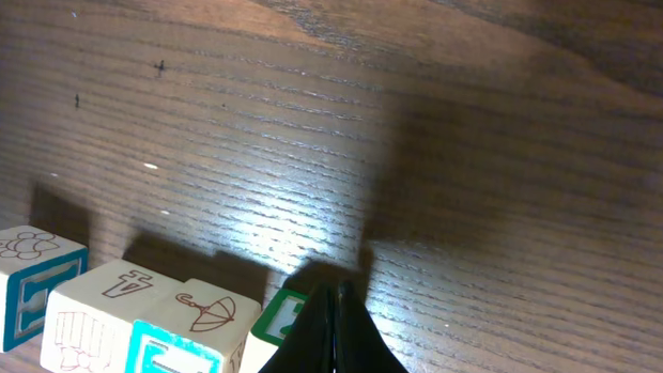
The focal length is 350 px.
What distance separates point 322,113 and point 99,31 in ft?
0.28

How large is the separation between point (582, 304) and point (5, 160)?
216 millimetres

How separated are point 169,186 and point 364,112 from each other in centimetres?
7.5

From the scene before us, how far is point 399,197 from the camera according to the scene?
0.364 feet

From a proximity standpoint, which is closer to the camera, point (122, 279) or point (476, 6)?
point (476, 6)

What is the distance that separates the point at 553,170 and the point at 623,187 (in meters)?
0.02

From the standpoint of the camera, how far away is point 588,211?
0.332ft

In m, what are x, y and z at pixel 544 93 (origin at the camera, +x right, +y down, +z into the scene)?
(0.061, -0.026, 0.098)

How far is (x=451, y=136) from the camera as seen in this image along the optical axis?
10.5cm

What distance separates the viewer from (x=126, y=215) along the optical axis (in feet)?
0.43

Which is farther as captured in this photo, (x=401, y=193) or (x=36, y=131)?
(x=36, y=131)

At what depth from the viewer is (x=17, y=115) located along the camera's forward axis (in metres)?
0.13

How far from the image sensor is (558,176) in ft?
0.33

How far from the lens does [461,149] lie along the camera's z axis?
0.10 m

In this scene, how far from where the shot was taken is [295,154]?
115 mm

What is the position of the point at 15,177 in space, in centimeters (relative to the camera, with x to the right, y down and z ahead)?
(-12.9, -0.3, 13.8)

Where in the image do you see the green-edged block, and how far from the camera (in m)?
[275,315], 0.106 m
